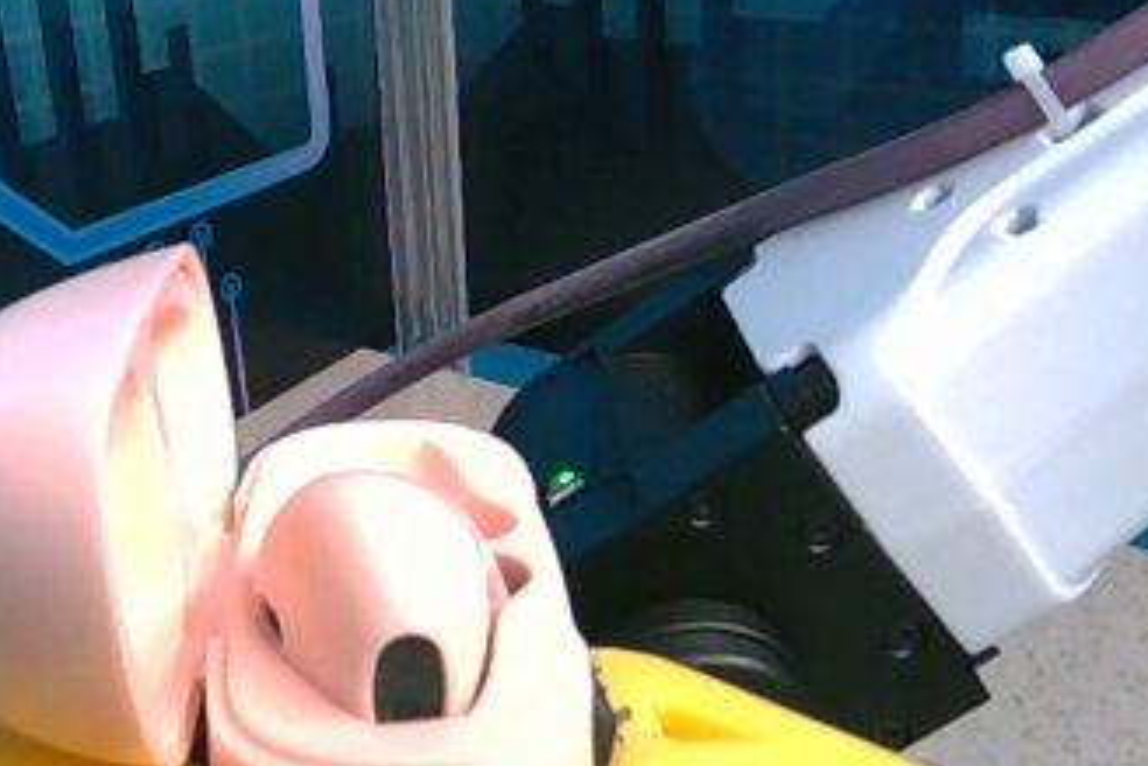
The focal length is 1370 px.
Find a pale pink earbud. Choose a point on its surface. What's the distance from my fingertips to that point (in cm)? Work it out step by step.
Where the fingertips would meet: at (406, 732), depth ~ 9.3 cm
Pale pink earbud: at (376, 575), depth ~ 6.9 cm
Ahead = object depth - fingertip depth = 6.9 - 9.3 = -2.4 cm
Right of the fingertips ~ -0.2 cm
Down from the fingertips ~ -1.7 cm
Straight-line distance = sqrt(ahead**2 + right**2 + down**2) = sqrt((-2.4)**2 + (-0.2)**2 + (-1.7)**2) = 2.9 cm
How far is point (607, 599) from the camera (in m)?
0.20
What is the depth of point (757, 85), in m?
0.78
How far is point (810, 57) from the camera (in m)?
0.76
